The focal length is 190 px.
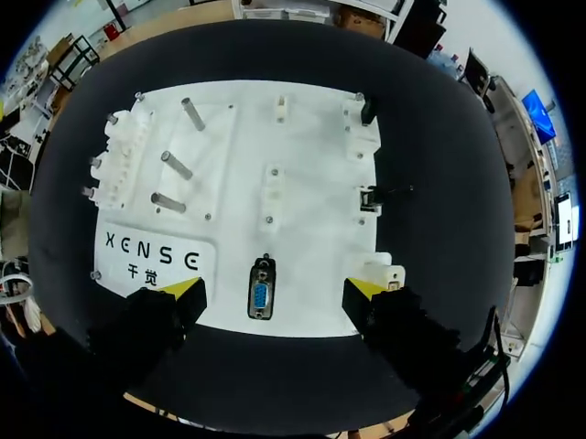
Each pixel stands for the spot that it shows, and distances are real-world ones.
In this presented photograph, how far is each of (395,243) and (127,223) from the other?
26.7 centimetres

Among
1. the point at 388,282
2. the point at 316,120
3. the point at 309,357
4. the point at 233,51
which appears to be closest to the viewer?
the point at 388,282

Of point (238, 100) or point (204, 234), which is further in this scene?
point (238, 100)

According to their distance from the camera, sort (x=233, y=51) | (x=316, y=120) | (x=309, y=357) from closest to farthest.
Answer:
(x=309, y=357), (x=316, y=120), (x=233, y=51)

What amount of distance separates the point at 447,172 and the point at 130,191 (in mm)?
375

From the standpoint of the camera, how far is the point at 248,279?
150 millimetres

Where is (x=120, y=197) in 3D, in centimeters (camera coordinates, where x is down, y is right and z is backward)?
(-1.8, -17.0, -15.0)

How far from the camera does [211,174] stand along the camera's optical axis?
0.515 feet

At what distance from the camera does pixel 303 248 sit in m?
0.156

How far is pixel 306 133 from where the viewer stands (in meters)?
0.171

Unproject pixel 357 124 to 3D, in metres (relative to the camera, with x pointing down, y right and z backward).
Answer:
(-0.081, 0.068, -0.154)

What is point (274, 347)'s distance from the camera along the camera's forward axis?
0.145 metres

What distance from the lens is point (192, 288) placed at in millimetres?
83

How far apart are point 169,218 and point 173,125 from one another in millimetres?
102

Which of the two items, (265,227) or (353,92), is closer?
(265,227)

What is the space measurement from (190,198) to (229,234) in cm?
4.6

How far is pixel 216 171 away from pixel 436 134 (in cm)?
28.5

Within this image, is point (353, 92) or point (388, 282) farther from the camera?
point (353, 92)

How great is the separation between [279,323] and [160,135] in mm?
220

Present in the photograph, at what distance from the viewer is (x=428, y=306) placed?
0.509ft

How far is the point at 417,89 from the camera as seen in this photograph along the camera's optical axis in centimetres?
20.5

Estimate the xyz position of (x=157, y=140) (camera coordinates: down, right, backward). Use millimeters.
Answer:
(-79, -134, -165)

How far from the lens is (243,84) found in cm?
18.0
